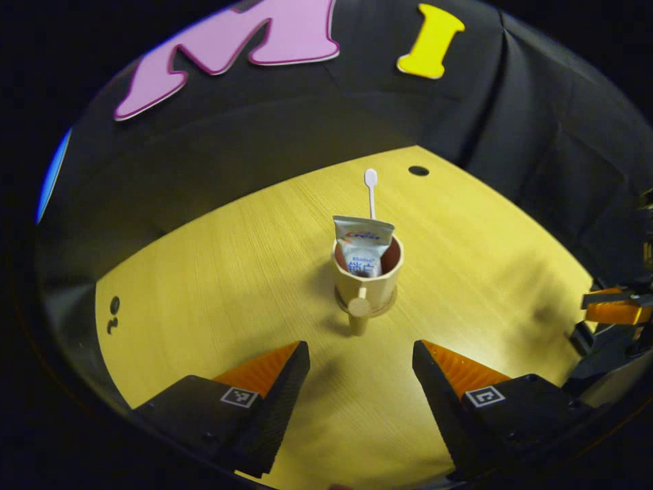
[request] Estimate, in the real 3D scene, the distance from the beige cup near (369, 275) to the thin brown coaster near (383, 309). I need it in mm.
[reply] Somewhere around 117 millimetres.
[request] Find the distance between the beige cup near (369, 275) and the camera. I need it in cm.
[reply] About 20.2 centimetres from the camera.
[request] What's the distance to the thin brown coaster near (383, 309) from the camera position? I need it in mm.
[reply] The depth is 286 millimetres.
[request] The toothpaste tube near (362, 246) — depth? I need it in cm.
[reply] That's 18.7 centimetres.
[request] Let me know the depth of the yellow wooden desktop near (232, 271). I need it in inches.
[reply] It's roughly 14.1 inches from the lens.
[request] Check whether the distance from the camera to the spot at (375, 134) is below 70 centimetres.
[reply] yes
